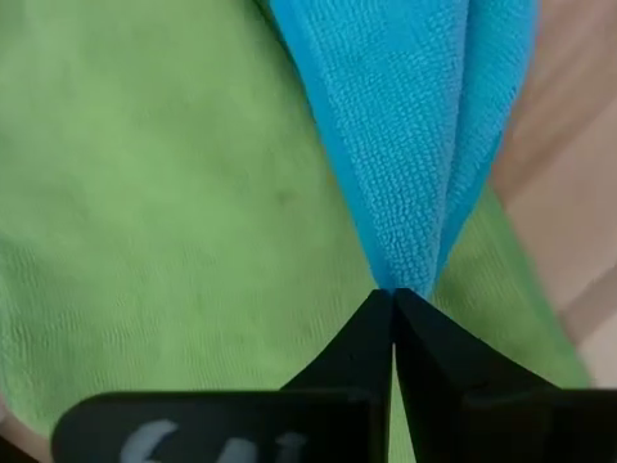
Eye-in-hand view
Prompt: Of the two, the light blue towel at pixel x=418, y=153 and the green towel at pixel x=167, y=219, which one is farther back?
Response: green towel

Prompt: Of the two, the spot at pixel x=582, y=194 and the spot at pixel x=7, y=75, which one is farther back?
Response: spot at pixel x=7, y=75

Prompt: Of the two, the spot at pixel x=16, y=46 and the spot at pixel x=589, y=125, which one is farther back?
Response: spot at pixel x=16, y=46

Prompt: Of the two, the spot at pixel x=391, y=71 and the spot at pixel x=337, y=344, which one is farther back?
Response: spot at pixel x=391, y=71

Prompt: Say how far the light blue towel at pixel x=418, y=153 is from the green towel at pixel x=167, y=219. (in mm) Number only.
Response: 105

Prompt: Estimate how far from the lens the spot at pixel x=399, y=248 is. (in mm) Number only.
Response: 117

